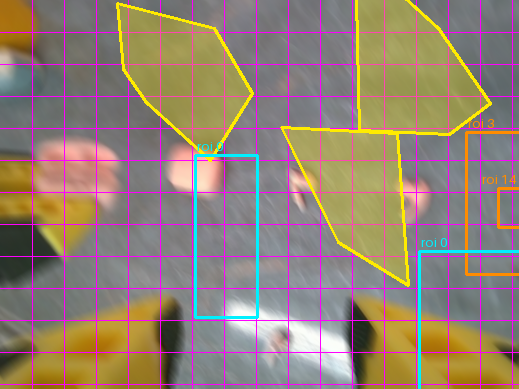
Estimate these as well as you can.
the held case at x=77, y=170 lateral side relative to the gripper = Left.
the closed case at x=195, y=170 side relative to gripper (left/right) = Left.
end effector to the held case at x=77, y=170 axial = 12.9 cm.
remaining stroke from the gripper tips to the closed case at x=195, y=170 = 22.5 cm.
